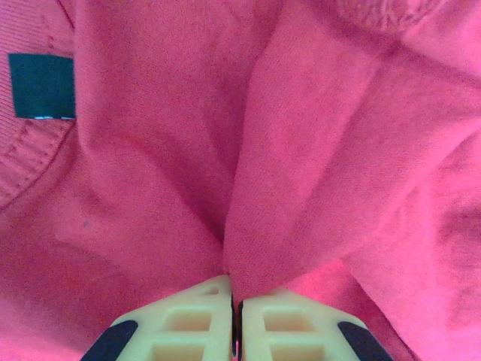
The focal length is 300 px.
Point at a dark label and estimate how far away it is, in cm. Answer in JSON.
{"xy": [41, 84], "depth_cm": 7.8}
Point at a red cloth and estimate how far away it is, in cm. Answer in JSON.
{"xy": [301, 150], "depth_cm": 7.5}
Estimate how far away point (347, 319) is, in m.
0.066
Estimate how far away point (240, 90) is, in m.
0.084
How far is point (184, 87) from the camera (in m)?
0.083
